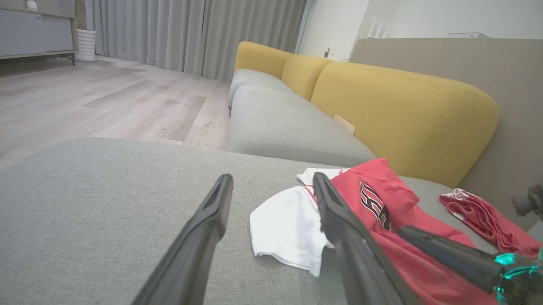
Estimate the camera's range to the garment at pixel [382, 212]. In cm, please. 29.0
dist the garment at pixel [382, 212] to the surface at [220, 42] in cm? 376.2
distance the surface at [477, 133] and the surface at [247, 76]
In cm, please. 182.9
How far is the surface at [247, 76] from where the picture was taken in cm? 205.8
